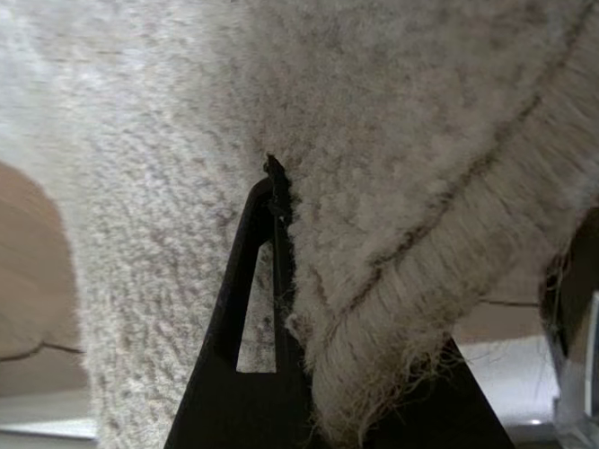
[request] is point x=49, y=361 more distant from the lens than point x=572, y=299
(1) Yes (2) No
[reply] (1) Yes
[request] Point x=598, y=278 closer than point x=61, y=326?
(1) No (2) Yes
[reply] (2) Yes
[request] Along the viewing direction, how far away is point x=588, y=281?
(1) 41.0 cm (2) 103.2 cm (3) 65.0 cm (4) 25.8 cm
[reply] (3) 65.0 cm
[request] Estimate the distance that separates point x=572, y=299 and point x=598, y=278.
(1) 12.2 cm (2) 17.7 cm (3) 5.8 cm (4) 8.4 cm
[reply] (3) 5.8 cm
